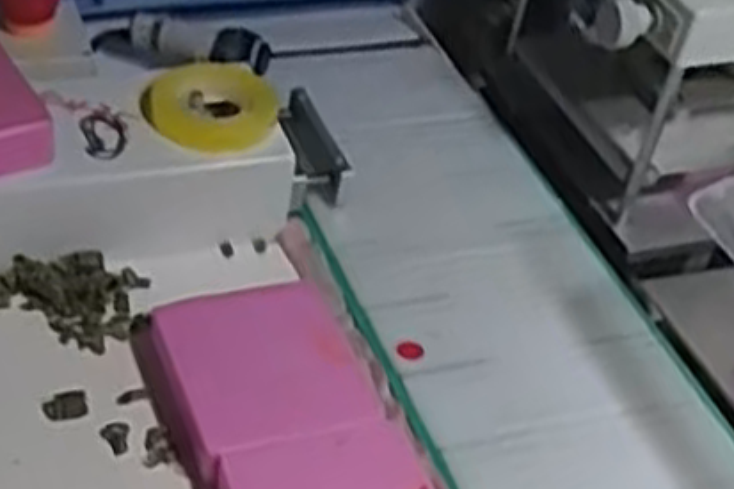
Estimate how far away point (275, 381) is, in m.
0.442
